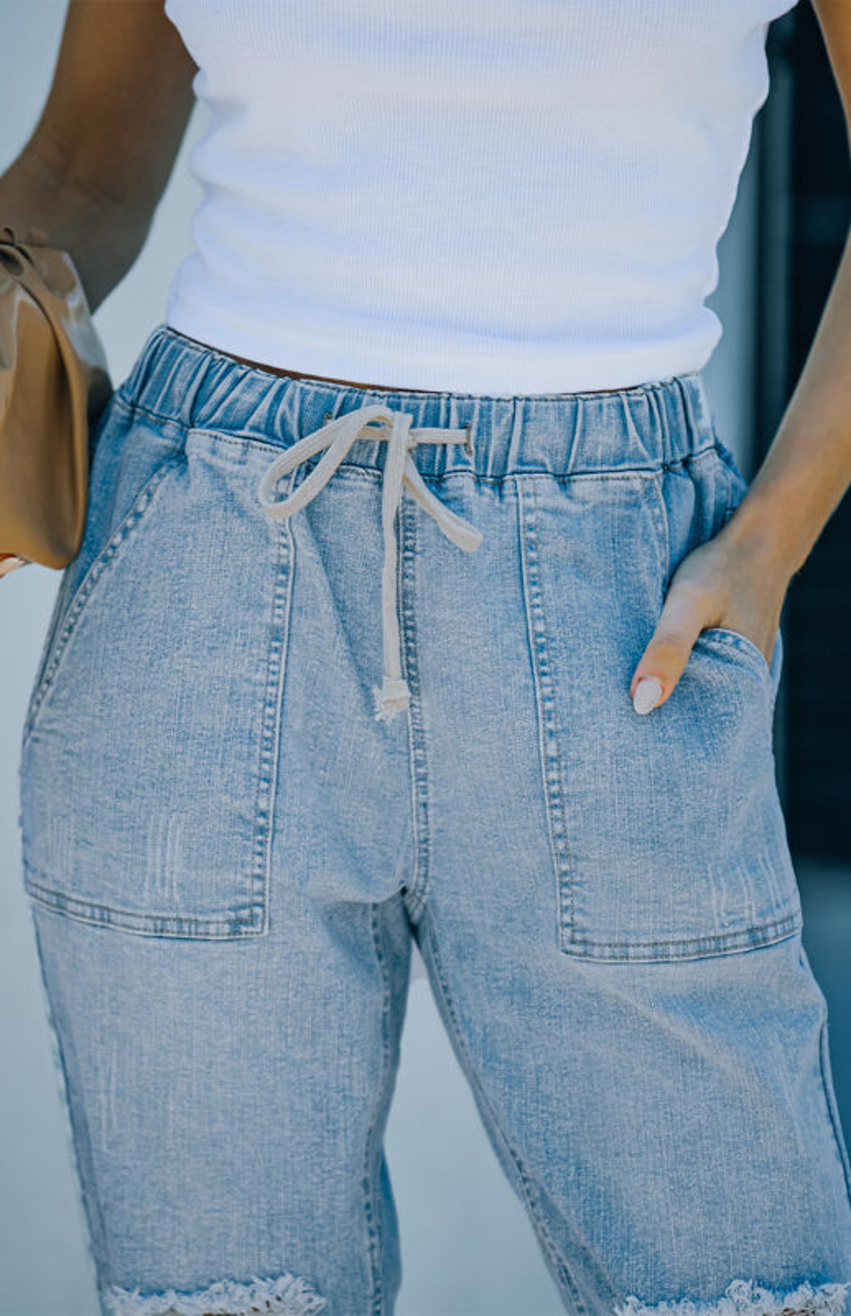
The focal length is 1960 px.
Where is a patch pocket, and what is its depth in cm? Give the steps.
Position in the image: (165, 708)
Opposite edges: (125, 930), (209, 436)
Size in the image = sqrt((209 - 125)**2 + (930 - 436)**2) = 501 px
True size ~ 27.7 cm
Depth = focal length * true size / size in the image = 1960 * 27.7 / 501 = 108.4 cm
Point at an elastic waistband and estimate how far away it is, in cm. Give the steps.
Position in the image: (488, 418)
Opposite edges: (122, 389), (715, 443)
Size in the image = sqrt((715 - 122)**2 + (443 - 389)**2) = 595 px
True size ~ 33.8 cm
Depth = focal length * true size / size in the image = 1960 * 33.8 / 595 = 111.3 cm
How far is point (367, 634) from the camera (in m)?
1.09
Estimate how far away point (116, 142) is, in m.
1.29
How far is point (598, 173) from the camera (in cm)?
108.3
